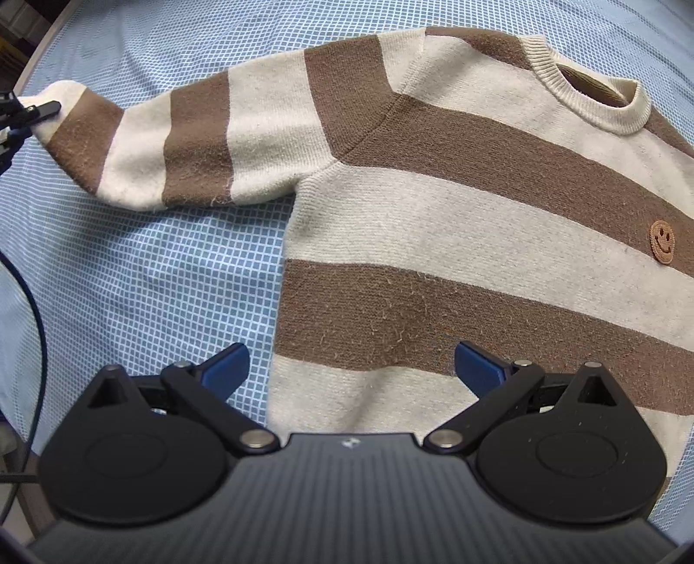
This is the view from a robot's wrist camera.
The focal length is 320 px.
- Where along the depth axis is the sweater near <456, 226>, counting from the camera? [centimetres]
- Depth: 22.7 centimetres.
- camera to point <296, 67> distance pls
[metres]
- The camera is 0.242 metres from point <296, 67>.
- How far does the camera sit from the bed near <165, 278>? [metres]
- About 0.256 metres from the camera.
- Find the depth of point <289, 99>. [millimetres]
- 244 millimetres.
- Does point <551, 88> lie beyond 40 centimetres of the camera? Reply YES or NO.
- NO
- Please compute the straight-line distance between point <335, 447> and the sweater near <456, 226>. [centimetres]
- They're about 20.1 centimetres apart.
